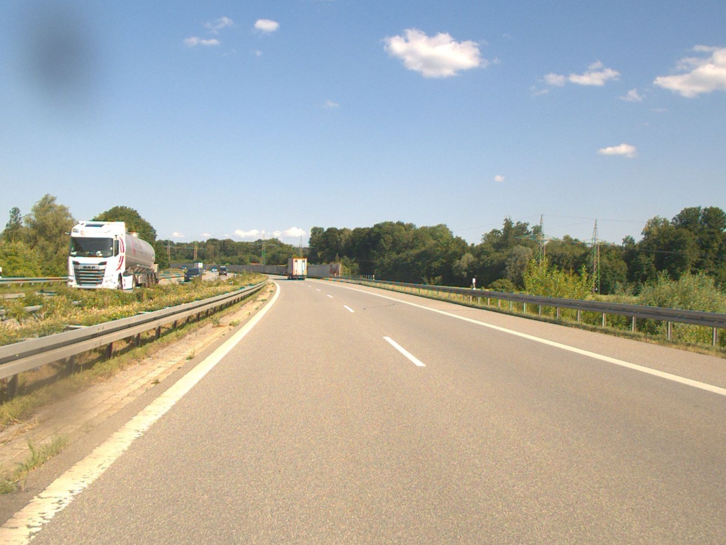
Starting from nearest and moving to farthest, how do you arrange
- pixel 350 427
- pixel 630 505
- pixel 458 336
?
pixel 630 505, pixel 350 427, pixel 458 336

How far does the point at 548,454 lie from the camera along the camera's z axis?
6.58 metres

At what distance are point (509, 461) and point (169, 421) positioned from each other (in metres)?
3.46

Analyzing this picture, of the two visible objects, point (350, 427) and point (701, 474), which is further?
point (350, 427)

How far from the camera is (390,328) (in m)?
21.0

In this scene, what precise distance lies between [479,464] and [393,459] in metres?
0.70

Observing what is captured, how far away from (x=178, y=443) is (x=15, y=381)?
262 centimetres

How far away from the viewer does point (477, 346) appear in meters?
16.2

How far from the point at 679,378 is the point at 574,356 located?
3016mm

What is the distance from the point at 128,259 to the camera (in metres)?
42.5

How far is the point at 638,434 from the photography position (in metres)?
7.40

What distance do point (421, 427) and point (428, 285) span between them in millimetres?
45786

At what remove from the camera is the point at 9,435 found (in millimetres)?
7087

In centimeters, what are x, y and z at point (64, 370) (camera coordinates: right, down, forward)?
(-399, 126, 1005)

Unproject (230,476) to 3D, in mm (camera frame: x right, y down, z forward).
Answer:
(-991, 1456, 5673)

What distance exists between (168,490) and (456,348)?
35.4 feet

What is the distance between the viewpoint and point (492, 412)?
27.8ft

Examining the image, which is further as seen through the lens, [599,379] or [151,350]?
[151,350]

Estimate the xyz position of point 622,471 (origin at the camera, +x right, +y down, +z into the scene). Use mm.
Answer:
(2003, 1468, 5971)

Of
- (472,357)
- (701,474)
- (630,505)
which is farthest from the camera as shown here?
(472,357)

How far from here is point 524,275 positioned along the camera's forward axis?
41.4 meters

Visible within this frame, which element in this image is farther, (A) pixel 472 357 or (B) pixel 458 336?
(B) pixel 458 336

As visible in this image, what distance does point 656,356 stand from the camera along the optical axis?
14482 mm
